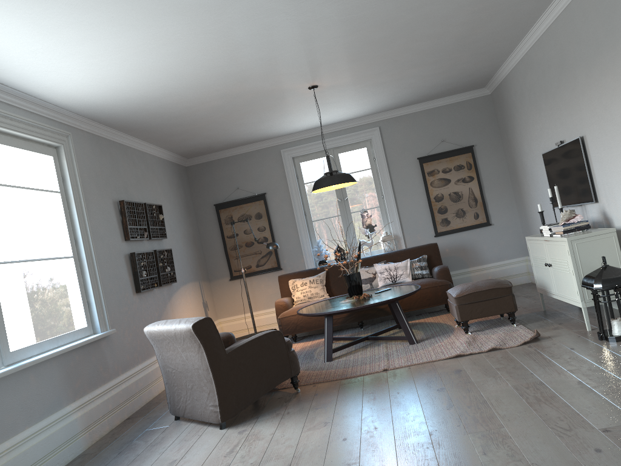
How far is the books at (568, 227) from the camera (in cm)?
463.1
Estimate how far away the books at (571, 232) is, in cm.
464.4
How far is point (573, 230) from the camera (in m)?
4.622
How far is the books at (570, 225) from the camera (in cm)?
463.7
